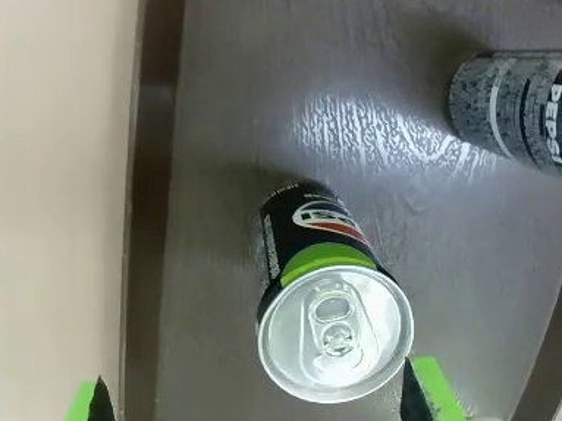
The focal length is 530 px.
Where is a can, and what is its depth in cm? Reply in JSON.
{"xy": [333, 316], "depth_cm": 16.5}
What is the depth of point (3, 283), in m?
0.294
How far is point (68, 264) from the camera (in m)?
0.289
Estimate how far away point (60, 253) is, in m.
0.287
